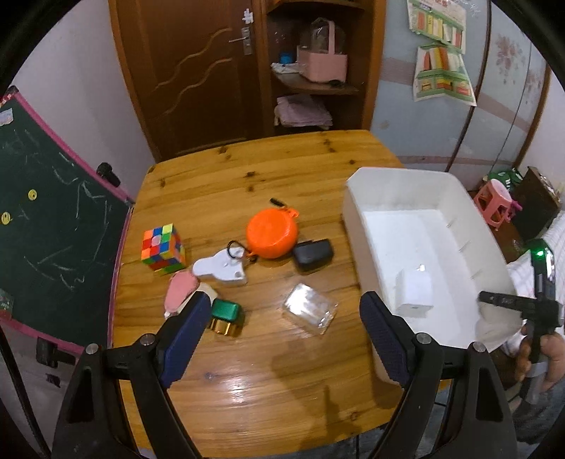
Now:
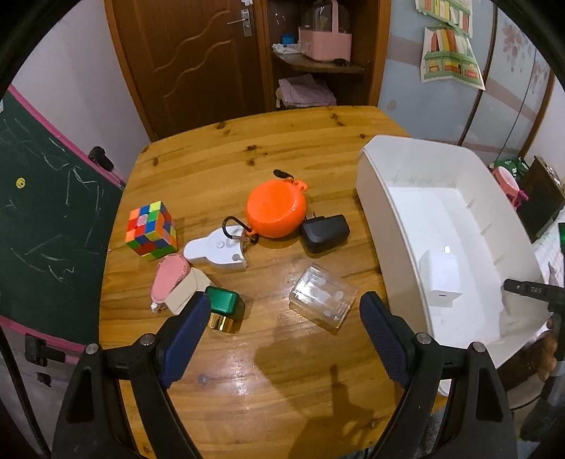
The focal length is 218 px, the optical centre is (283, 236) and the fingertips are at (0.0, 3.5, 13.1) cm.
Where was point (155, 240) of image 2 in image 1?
[168, 258]
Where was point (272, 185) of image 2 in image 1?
[268, 213]
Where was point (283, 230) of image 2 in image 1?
[278, 252]
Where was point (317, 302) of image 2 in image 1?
[305, 312]
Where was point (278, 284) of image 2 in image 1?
[272, 297]
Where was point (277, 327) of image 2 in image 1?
[272, 333]
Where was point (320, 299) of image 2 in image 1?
[307, 310]
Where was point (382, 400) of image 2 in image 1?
[361, 396]
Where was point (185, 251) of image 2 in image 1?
[194, 268]
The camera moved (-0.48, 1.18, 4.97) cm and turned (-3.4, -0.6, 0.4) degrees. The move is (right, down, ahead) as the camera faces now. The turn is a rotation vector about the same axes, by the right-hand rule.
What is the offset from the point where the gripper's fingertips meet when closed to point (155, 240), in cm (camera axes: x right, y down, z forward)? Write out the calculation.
In image 1: (168, 258)
Lens distortion: too large to triangulate
Depth by eye ≈ 24.3 cm
Right of the camera ≈ -16.2 cm
Down from the camera ≈ 0.5 cm
Offset = (right, down, depth) - fingertips = (-16.2, 0.5, 24.3) - (0.0, 3.5, 13.1) = (-16.2, -3.0, 11.2) cm
Is that point where the fingertips would close? no
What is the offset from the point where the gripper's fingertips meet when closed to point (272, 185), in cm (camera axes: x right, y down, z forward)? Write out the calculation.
In image 1: (268, 213)
Lens distortion: too large to triangulate
Depth by eye ≈ 26.8 cm
Right of the camera = (x - centre x) * depth / focal length = (272 - 283) * 26.8 / 218 = -1.4 cm
Down from the camera = (y - centre y) * depth / focal length = (185 - 236) * 26.8 / 218 = -6.3 cm
Offset = (right, down, depth) - fingertips = (-1.4, -6.3, 26.8) - (0.0, 3.5, 13.1) = (-1.4, -9.8, 13.7) cm
Is that point where the fingertips would close? no
